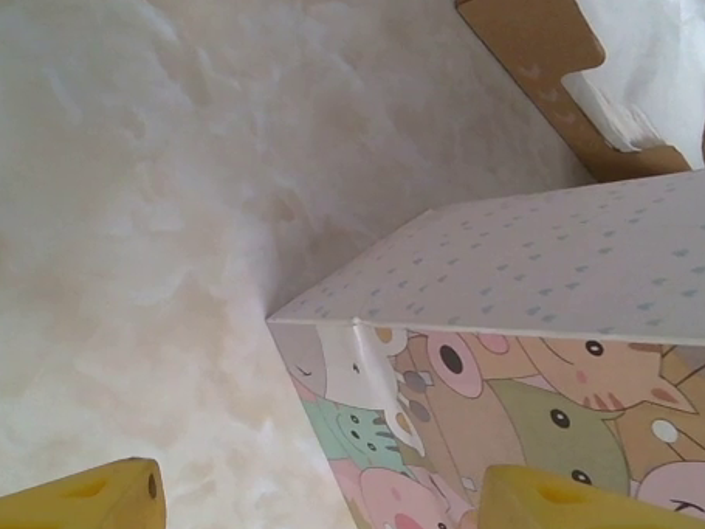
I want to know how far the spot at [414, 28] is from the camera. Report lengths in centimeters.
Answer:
About 30.4 cm.
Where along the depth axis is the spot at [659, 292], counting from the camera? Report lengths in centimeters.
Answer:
Somewhere near 14.0 cm.
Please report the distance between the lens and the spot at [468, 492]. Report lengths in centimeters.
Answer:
Its depth is about 19.4 cm.
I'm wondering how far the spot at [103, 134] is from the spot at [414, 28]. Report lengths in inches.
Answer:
Best guess: 6.8 in.
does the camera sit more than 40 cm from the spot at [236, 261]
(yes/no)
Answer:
no
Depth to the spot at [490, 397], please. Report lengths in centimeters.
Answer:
The spot at [490, 397] sits about 16.7 cm away.
